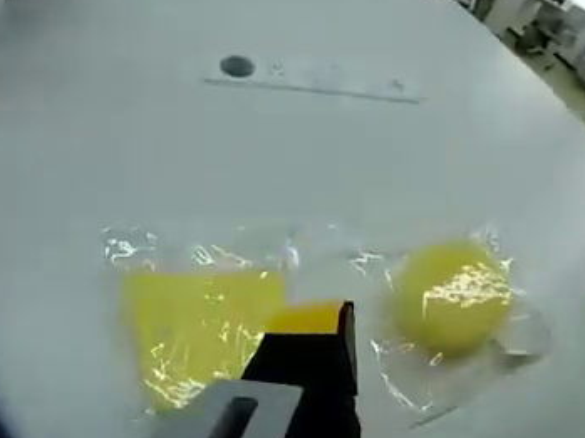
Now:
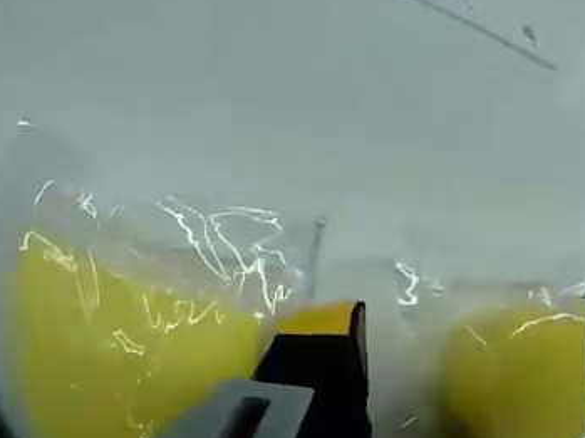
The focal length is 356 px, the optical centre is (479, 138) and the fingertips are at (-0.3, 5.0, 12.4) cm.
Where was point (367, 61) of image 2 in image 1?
[292, 144]
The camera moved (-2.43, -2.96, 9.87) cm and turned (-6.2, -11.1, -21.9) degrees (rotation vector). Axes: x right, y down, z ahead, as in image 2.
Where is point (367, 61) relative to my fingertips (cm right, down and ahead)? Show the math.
Same point in image 1: (292, 144)
Lens distortion: too large to triangulate
Depth ≈ 20.0 cm
Right of the camera ≈ -6.6 cm
Down from the camera ≈ -4.6 cm
From the fingertips = (right, down, depth) - fingertips = (-6.6, -4.6, 20.0) - (-0.3, 5.0, 12.4) = (-6.3, -9.6, 7.6) cm
Between the fingers? no
